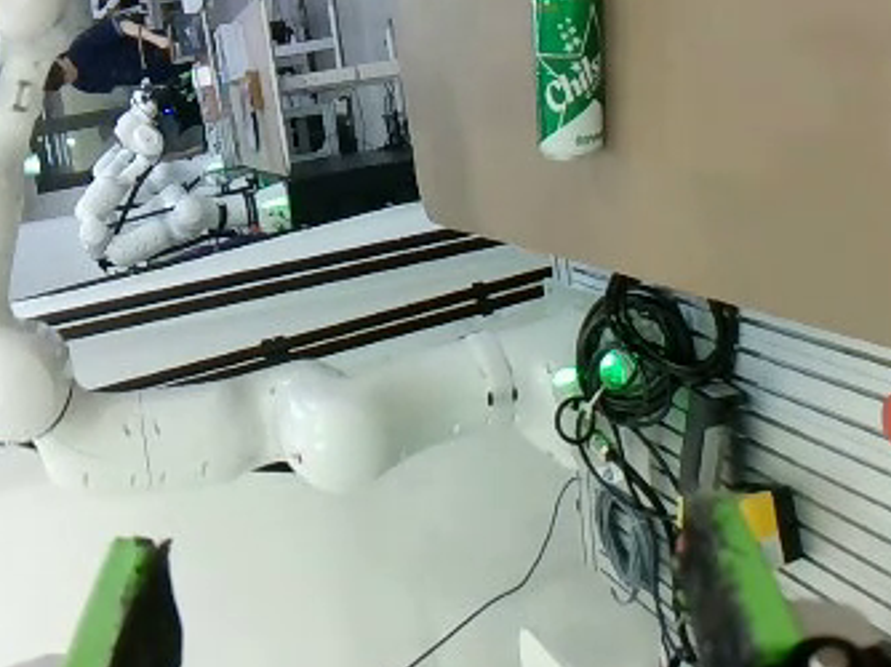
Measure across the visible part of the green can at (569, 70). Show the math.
Actual size ≈ 4.9 cm
Endpoints: (538, 71), (602, 69)
Apparent size = √((602 − 538)² + (71 − 69)²) = 64 px
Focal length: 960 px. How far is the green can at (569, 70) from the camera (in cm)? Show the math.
Distance from the camera = focal length × actual size ÷ apparent size = 960 × 4.9 ÷ 64 = 73.5 cm
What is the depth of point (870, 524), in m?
0.72
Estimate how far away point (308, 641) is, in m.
1.97
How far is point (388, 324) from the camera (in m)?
1.78
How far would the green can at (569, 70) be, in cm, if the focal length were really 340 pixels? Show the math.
Distance from the camera = focal length × actual size ÷ apparent size = 340 × 4.9 ÷ 64 = 26.0 cm
